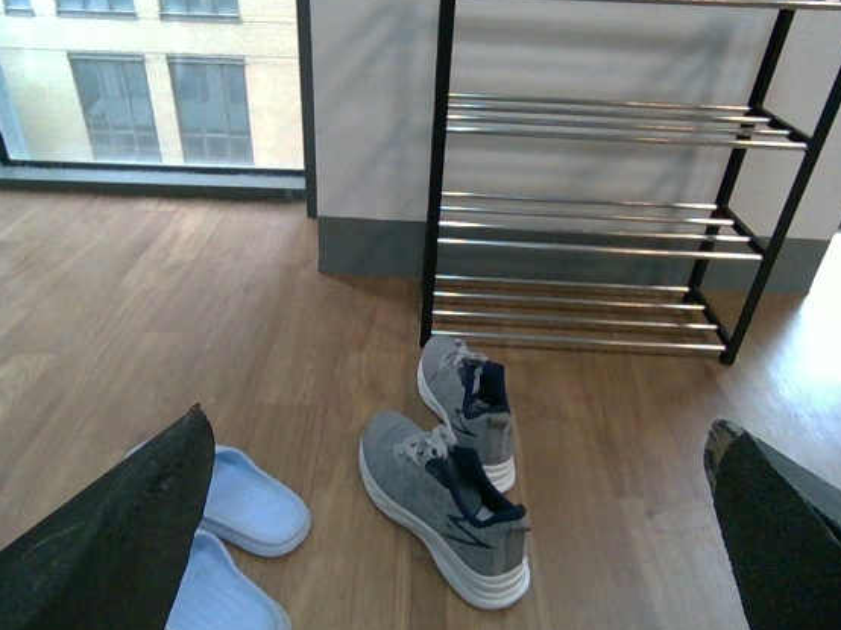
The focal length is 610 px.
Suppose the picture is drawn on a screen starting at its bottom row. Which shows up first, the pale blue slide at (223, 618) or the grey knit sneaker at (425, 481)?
the pale blue slide
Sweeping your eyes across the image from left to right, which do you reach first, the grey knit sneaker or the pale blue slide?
the pale blue slide
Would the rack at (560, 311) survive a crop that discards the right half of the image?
no
